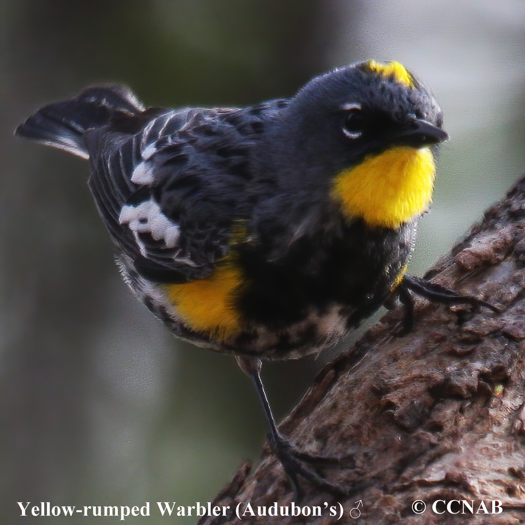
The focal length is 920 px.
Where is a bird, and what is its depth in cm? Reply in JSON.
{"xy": [265, 210], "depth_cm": 18.0}
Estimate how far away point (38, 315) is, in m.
0.27
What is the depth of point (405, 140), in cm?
16.4
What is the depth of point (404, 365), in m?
0.18
